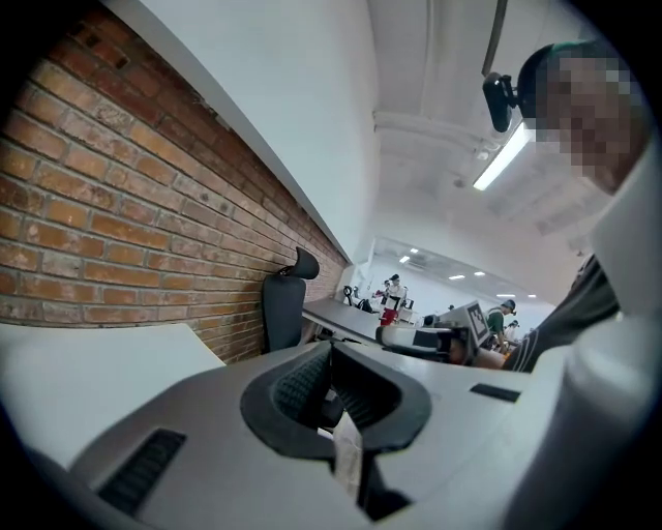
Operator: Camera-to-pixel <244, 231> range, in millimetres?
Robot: approximately 621 millimetres
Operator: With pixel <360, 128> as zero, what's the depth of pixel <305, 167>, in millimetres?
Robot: approximately -439 millimetres
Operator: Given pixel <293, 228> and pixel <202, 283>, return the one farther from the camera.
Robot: pixel <293, 228>
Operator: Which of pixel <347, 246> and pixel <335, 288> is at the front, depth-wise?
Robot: pixel <347, 246>
